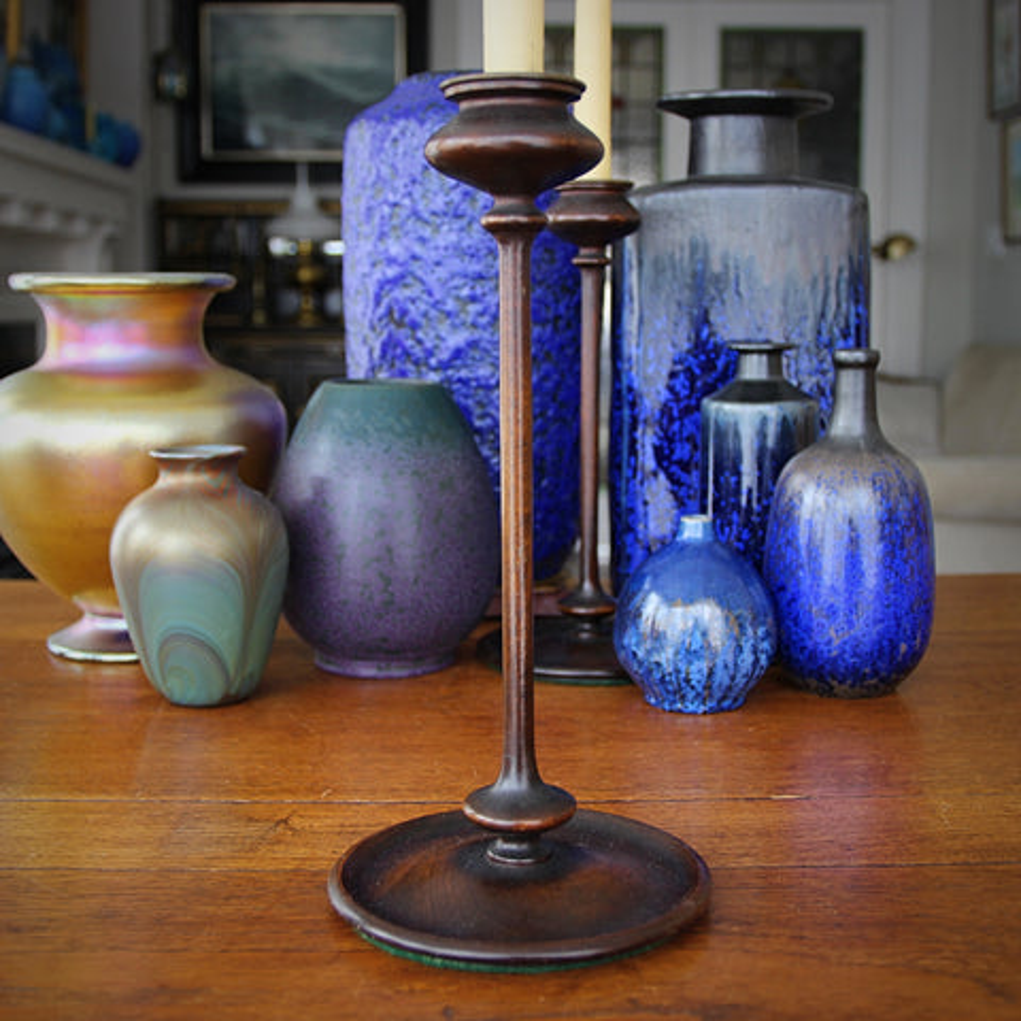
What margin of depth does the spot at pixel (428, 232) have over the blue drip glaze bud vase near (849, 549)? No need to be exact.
16 centimeters
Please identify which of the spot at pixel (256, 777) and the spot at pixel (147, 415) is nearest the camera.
the spot at pixel (256, 777)
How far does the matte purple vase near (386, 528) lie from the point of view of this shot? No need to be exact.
106 centimeters
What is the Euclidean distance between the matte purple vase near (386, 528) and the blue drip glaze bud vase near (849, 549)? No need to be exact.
24 centimeters
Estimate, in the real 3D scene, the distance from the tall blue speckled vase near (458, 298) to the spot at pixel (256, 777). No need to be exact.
36 centimeters
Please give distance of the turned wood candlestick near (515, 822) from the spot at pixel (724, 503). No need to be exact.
34 centimeters
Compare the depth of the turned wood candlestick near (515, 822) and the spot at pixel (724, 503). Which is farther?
the spot at pixel (724, 503)
